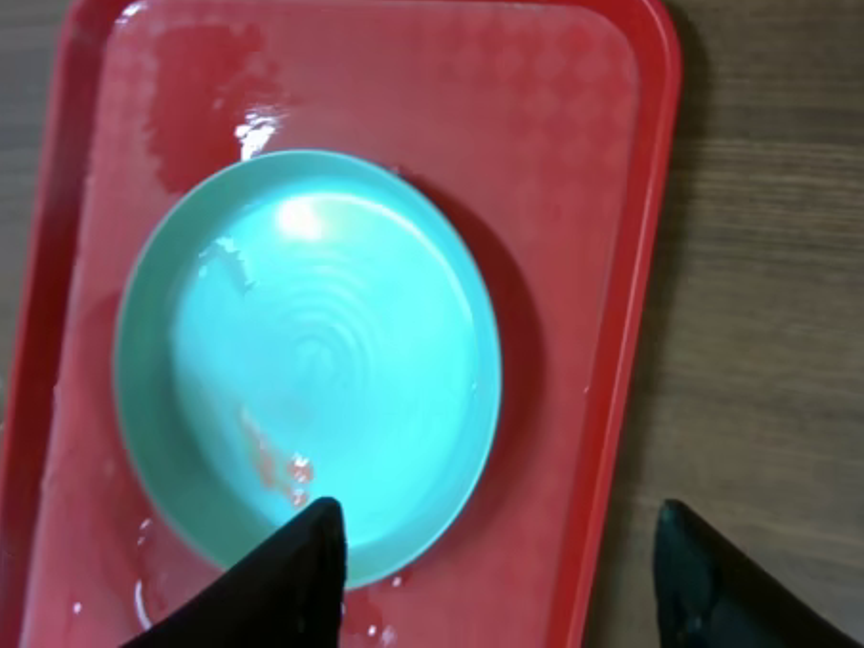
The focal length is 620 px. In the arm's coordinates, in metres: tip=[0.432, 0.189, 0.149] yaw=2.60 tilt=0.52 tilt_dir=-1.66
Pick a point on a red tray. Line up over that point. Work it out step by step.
Red tray: pixel (480, 73)
Where the gripper would land: (594, 405)
Offset right in the image ≈ -0.046 m
Offset up in the image ≈ 0.135 m
Image right, in the arm's axes = (cos(yaw), sin(yaw)) = (cos(2.60), sin(2.60)) = (-0.857, 0.516)
Image up, in the arm's axes = (-sin(yaw), cos(yaw)) = (-0.516, -0.857)
Move = offset right * image right + offset up * image up = -0.046 * (-0.857, 0.516) + 0.135 * (-0.516, -0.857) = (-0.030, -0.139) m
Goal = tip + move = (0.432, 0.189) + (-0.030, -0.139) = (0.402, 0.050) m
Length of the move = sqrt((-0.030)^2 + (-0.139)^2) = 0.142 m
Lined up to begin with (within 0.02 m)? 0.142 >= 0.02, so no
